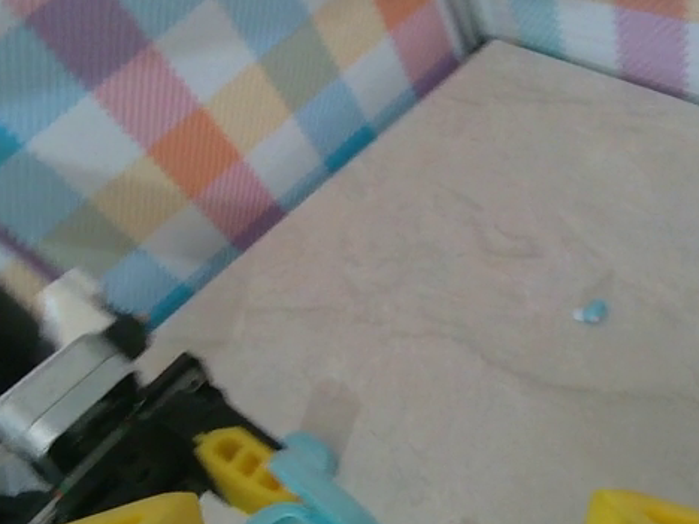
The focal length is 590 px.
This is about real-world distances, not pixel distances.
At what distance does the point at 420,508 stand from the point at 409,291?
228mm

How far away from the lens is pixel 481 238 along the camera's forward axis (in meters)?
0.620

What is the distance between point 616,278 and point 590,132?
202mm

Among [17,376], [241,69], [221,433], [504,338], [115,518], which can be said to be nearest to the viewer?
[115,518]

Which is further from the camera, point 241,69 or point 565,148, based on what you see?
point 241,69

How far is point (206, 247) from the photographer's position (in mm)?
824

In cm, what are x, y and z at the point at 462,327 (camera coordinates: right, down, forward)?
(11.0, 6.4, 56.2)

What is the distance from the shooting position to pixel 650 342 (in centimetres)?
46.9

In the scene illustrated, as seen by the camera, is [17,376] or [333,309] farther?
[333,309]

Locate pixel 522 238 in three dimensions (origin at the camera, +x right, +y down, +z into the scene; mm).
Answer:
(177, -24, 596)

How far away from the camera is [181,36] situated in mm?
683

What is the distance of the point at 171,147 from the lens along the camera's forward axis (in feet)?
2.410

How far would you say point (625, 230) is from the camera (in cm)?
54.6

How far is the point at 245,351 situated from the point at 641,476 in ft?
1.407

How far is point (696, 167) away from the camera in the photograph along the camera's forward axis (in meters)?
0.553

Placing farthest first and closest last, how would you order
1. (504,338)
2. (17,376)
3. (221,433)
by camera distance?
1. (504,338)
2. (17,376)
3. (221,433)

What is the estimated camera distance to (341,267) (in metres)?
0.687

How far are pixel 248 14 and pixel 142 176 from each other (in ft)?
0.755

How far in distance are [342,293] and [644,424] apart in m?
0.341

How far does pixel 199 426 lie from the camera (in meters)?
0.258

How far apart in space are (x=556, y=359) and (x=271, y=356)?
1.014 feet

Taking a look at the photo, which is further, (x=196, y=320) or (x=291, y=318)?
(x=196, y=320)

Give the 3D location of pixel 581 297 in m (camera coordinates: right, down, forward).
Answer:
(0.212, 0.033, 0.523)
